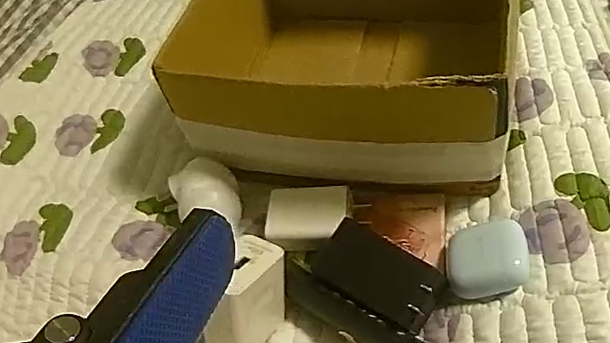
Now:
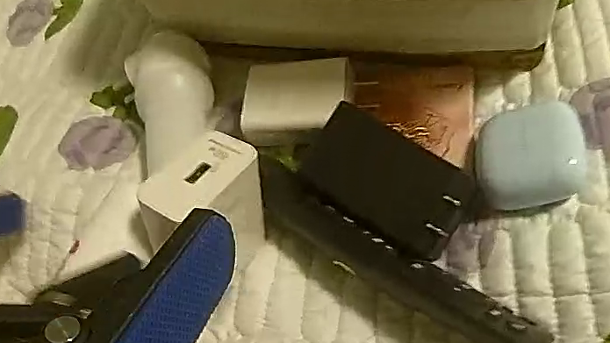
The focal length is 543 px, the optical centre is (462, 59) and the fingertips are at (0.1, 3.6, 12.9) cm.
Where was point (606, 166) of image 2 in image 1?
[545, 265]
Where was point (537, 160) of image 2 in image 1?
[491, 261]
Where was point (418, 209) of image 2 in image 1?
[401, 293]
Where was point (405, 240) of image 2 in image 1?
[392, 317]
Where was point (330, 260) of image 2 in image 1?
[336, 332]
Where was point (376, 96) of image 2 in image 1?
[370, 215]
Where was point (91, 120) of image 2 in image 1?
[138, 223]
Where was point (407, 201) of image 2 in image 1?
[393, 287]
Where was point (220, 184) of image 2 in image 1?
[255, 274]
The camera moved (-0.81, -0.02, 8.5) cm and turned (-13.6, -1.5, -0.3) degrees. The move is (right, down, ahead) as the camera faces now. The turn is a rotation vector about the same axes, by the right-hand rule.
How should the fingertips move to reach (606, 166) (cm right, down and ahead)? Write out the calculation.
Match in image 1: (545, 265)
Lens distortion: noticeable, but triangulation still works here
Corrected for the turn = (545, 265) rotated by (13.6, 1.5, 0.3) degrees = (554, 128)
Disparity in x = 554 - 606 = -52 px
Pixels from centre = 554 - 462 = 92 px
Depth = (focal length × move right - pixels from centre × move ahead) / disparity = (543 × (-0.81) - 92 × 8.5) / (-52) = (-439.83 - 782) / (-52) = -1221.83 / (-52) = 23.5 cm
Right of the camera ≈ 6.5 cm
Down from the camera ≈ 4.8 cm
From the fingertips = (right, down, depth) - fingertips = (6.5, 4.8, 23.5) - (0.1, 3.6, 12.9) = (6.4, 1.2, 10.6) cm
Between the fingers? no
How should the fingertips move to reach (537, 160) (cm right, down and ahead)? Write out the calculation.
Match in image 1: (491, 261)
Lens distortion: too large to triangulate
Depth ≈ 22.5 cm
Right of the camera = (x - centre x) × depth / focal length = (537 - 462) × 22.5 / 543 = 3.1 cm
Down from the camera = (y - centre y) × depth / focal length = (160 - 59) × 22.5 / 543 = 4.2 cm
From the fingertips = (right, down, depth) - fingertips = (3.1, 4.2, 22.5) - (0.1, 3.6, 12.9) = (3.0, 0.6, 9.6) cm
Between the fingers? no
